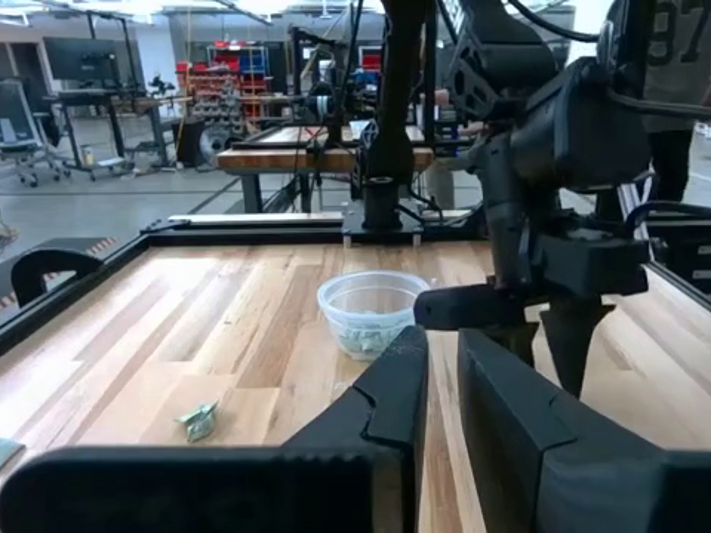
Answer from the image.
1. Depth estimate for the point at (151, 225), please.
~0.835m
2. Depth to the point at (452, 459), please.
~0.325m
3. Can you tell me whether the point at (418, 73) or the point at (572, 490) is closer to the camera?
The point at (572, 490)
